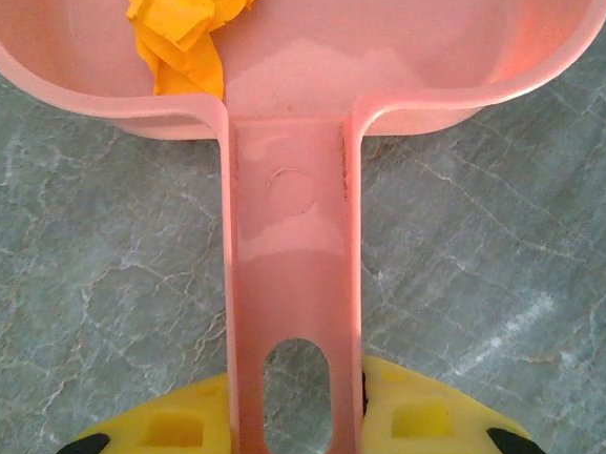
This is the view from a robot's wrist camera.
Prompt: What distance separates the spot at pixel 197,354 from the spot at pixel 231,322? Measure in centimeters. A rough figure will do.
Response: 5

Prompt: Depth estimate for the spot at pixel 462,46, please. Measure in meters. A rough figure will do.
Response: 0.11

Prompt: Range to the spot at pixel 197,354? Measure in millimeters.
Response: 121

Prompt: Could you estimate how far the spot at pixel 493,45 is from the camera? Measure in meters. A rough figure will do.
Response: 0.11

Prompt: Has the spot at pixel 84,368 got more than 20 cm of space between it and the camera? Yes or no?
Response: No

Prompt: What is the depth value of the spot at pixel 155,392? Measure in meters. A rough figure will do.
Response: 0.12

